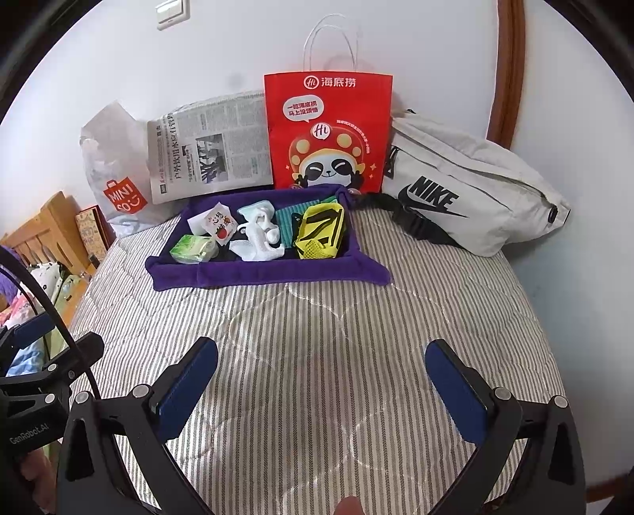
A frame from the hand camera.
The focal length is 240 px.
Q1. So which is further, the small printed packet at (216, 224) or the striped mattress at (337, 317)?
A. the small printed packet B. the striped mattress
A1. A.

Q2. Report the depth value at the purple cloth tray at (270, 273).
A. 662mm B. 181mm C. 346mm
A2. C.

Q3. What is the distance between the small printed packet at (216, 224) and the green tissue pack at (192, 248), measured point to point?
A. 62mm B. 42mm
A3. A.

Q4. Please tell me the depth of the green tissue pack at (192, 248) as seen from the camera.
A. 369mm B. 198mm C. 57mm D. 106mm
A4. A.

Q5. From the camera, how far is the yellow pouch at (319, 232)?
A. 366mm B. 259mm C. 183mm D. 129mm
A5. A.

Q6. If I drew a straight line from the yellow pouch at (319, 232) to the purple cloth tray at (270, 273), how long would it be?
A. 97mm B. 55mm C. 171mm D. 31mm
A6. A.

